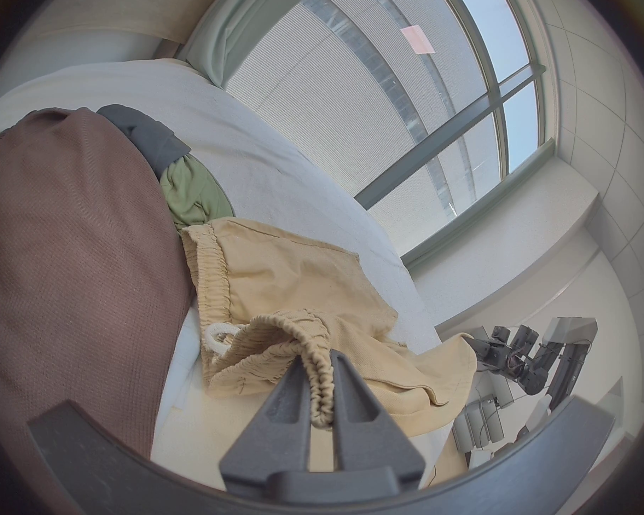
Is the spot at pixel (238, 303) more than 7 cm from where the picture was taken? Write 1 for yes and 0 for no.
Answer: 1
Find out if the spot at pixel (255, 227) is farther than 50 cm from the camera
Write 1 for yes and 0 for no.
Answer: 0
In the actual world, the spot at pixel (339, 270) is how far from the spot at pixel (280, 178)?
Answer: Approximately 31.0 cm.
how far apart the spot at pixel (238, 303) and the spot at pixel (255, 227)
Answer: Somewhere around 13.1 cm.
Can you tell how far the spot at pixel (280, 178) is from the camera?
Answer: 48.5 cm or so.
